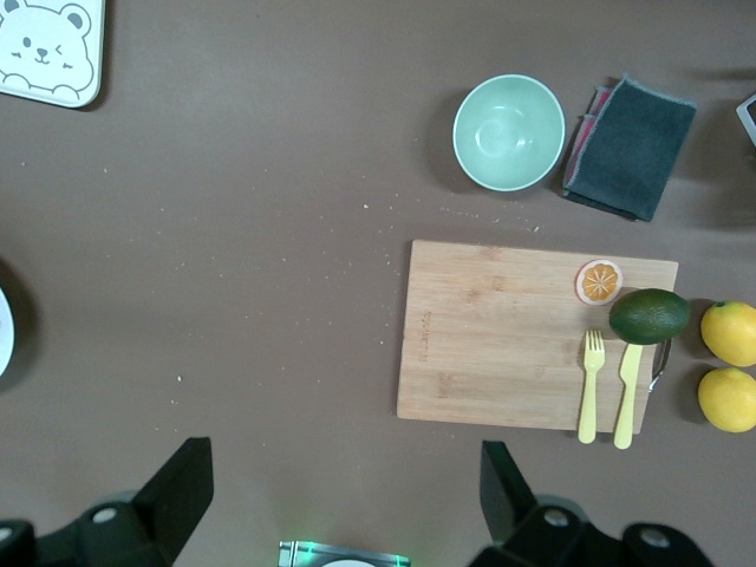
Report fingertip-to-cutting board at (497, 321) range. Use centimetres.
43.9

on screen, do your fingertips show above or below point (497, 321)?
below

